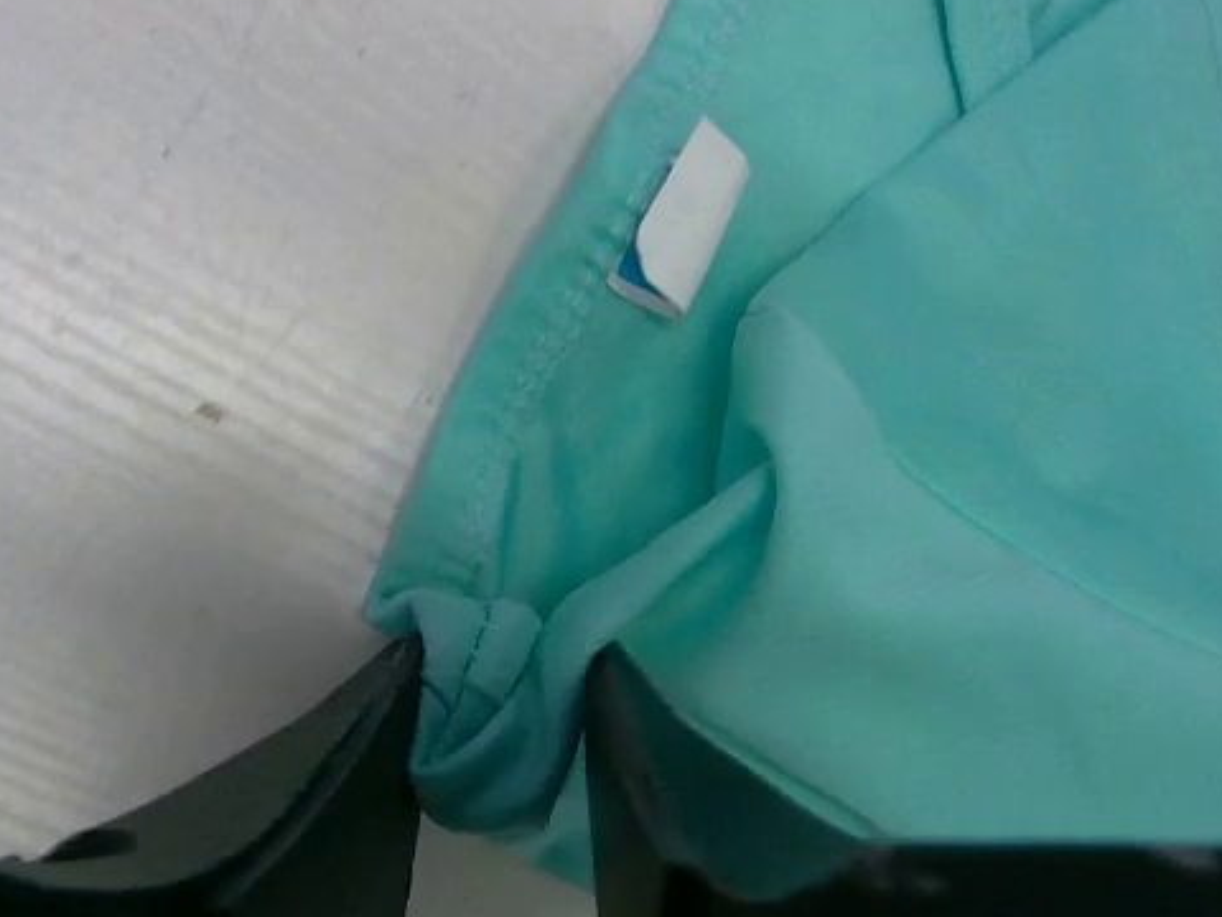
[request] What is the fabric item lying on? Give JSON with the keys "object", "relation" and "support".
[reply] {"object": "fabric item", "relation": "on", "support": "pale surface"}
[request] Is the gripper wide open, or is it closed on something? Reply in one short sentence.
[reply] The gripper is closed on a fold of fabric.
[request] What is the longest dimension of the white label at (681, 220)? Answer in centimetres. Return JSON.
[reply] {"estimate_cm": 3.1}
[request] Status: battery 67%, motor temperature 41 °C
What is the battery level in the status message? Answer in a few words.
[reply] 67%
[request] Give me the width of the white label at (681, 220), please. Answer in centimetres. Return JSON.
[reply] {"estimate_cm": 1.3}
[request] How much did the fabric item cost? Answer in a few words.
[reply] Can't tell from the photo.
